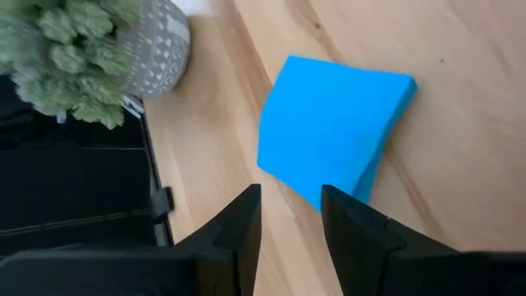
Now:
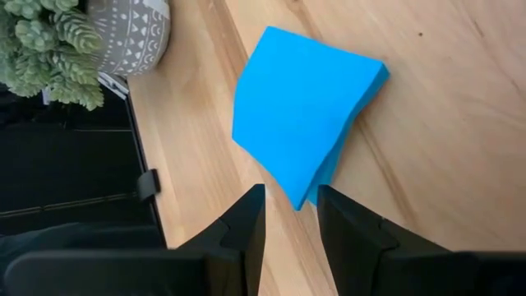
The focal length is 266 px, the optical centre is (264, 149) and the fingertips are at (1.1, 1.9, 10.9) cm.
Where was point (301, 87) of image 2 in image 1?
[326, 108]
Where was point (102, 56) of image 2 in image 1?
[126, 77]
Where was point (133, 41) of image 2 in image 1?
[156, 64]
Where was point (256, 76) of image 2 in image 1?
[281, 98]
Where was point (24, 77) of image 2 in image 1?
[52, 97]
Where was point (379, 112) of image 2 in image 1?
[404, 133]
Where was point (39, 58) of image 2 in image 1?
[69, 80]
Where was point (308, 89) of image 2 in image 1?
[334, 109]
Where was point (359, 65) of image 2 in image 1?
[388, 82]
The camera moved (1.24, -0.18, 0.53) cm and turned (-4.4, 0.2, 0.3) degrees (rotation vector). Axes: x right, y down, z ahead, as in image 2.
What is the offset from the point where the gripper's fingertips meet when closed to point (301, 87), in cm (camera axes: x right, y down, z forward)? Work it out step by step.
In image 1: (326, 108)
Lens distortion: small
Corrected for the turn = (326, 108) rotated by (4.4, -0.2, -0.3) degrees = (326, 87)
Shift in x = 326 − 301 = 25 px
Pixels from centre = 326 − 264 = 62 px
Depth = (focal length × move right − pixels from centre × move ahead) / shift = (266 × 1.24 − 62 × 0.53) / 25 = (329.84 − 32.86) / 25 = 296.98 / 25 = 11.9 cm
Right of the camera = (x − centre x) × depth / focal length = (301 − 264) × 11.9 / 266 = 1.7 cm
Down from the camera = (y − centre y) × depth / focal length = (87 − 149) × 11.9 / 266 = -2.8 cm
Offset = (right, down, depth) − fingertips = (1.7, -2.8, 11.9) − (1.1, 1.9, 10.9) = (0.6, -4.7, 1.0) cm
Between the fingers? no
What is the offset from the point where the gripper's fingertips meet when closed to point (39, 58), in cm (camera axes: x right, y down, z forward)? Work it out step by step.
In image 1: (69, 80)
Lens distortion: small
Corrected for the turn = (69, 80) rotated by (4.4, -0.2, -0.3) degrees = (63, 59)
Shift in x = 63 − 39 = 24 px
Pixels from centre = 63 − 264 = -201 px
Depth = (focal length × move right − pixels from centre × move ahead) / shift = (266 × 1.24 − (-201) × 0.53) / 24 = (329.84 − (-106.53)) / 24 = 436.37 / 24 = 18.2 cm
Right of the camera = (x − centre x) × depth / focal length = (39 − 264) × 18.2 / 266 = -15.4 cm
Down from the camera = (y − centre y) × depth / focal length = (58 − 149) × 18.2 / 266 = -6.2 cm
Offset = (right, down, depth) − fingertips = (-15.4, -6.2, 18.2) − (1.1, 1.9, 10.9) = (-16.5, -8.1, 7.3) cm
Between the fingers? no
